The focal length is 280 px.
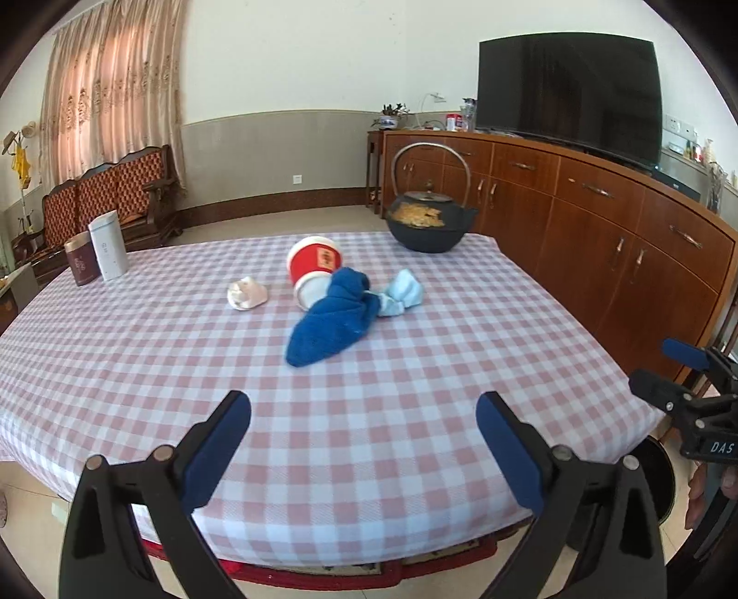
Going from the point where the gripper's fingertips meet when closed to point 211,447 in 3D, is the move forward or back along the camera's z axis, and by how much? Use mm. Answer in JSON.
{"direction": "back", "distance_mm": 57}

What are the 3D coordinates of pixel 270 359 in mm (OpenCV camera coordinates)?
(-84, 43, 254)

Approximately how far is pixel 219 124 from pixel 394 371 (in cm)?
260.0

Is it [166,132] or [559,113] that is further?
[166,132]

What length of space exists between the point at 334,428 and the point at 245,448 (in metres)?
0.068

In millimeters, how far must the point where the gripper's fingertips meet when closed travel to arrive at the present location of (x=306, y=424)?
91

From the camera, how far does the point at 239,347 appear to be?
10.50 inches

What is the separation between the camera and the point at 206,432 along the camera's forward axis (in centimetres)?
7.5

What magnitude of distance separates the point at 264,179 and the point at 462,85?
1851mm

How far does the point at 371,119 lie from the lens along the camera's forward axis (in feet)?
7.253

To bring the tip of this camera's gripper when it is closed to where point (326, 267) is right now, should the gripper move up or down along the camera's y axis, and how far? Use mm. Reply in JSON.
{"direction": "up", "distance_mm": 85}

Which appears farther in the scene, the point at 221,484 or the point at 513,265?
the point at 513,265

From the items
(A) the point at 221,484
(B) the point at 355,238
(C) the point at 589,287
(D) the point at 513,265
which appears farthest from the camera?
(C) the point at 589,287

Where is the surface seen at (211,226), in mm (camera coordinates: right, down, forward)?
(-1313, -768, 2152)

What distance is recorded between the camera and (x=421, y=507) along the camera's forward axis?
143 mm

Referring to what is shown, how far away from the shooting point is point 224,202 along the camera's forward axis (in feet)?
7.230

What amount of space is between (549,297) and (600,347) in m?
0.122

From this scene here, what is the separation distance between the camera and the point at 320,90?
6.341ft

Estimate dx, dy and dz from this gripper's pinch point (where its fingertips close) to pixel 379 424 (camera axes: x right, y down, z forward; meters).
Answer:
(0.014, 0.047, 0.068)

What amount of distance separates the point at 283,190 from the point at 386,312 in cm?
245.8

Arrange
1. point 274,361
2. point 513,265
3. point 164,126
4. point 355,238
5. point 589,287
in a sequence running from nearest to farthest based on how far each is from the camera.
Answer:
point 274,361 → point 513,265 → point 355,238 → point 589,287 → point 164,126

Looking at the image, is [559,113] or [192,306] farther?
[559,113]

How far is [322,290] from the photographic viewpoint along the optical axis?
29.3 centimetres

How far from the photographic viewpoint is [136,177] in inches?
62.18

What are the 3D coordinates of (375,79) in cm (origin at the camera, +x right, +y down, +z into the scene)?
(13.9, -224.3, 199.4)

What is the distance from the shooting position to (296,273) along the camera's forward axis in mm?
310

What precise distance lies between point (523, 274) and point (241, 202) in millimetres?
2478
